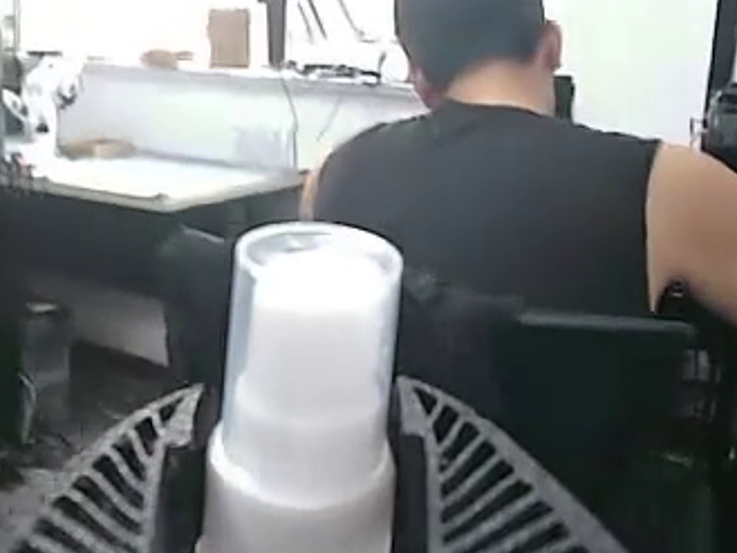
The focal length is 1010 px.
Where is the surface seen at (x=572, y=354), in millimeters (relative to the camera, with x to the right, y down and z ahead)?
(161, 62, 809)

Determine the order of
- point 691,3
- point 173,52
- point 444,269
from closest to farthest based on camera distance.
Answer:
point 444,269 < point 691,3 < point 173,52

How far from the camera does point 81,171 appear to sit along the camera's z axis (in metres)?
2.403

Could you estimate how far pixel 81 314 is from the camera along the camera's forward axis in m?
2.702

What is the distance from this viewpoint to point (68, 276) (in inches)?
105.31

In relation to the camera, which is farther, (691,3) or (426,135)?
(691,3)

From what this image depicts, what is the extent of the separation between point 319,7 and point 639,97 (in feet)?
3.111

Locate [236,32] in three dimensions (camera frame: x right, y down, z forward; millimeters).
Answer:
(-354, -653, 2678)

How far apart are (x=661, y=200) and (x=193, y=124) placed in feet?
6.655

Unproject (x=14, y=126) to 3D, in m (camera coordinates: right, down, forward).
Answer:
(-0.886, -0.376, 2.515)

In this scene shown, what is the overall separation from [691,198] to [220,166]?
1.762 metres

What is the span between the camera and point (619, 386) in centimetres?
83.1

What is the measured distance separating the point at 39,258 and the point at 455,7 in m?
1.949

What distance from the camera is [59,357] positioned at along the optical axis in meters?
2.479

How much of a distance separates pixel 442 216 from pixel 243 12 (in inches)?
74.16

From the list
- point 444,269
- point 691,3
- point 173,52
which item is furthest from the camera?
point 173,52

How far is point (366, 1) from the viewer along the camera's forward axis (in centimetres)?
254.6

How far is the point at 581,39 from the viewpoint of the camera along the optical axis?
6.963ft

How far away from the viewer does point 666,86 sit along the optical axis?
2017mm

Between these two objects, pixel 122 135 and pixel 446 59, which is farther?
pixel 122 135

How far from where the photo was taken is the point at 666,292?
95.2 cm

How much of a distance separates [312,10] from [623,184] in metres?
1.873

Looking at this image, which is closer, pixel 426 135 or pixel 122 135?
pixel 426 135
